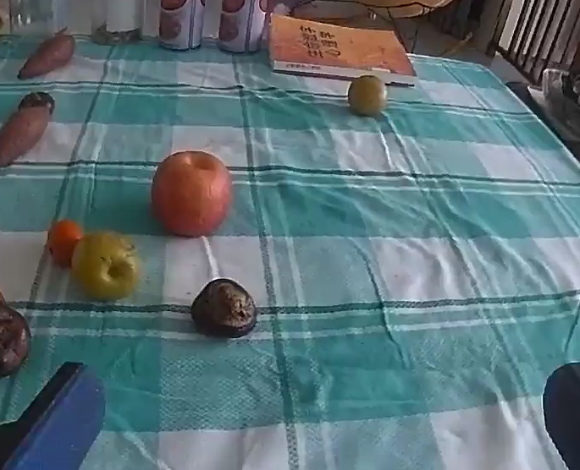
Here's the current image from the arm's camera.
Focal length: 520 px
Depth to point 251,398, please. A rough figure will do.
Approximately 32cm.
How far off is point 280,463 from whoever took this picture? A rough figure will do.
Approximately 29cm.
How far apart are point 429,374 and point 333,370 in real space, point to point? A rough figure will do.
Approximately 7cm.
